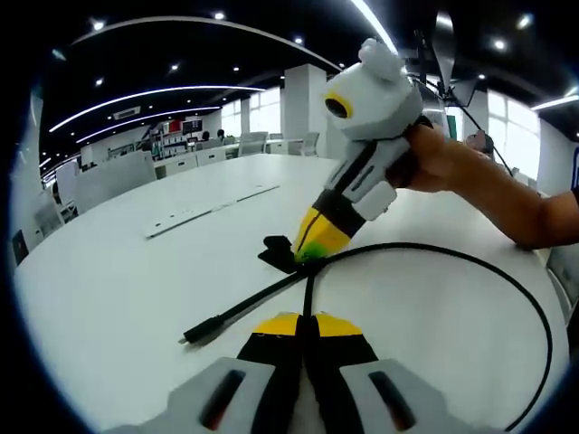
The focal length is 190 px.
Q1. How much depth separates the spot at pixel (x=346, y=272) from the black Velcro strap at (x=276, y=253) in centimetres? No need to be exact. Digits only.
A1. 3

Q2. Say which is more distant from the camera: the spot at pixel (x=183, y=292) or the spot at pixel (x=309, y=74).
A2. spot at pixel (x=309, y=74)

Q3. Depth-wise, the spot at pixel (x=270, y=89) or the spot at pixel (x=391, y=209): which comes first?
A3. spot at pixel (x=391, y=209)

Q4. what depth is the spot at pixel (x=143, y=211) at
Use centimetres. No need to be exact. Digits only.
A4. 33

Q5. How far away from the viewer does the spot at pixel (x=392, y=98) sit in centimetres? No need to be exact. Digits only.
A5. 11

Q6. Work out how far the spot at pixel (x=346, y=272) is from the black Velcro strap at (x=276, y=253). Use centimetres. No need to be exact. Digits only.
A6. 7

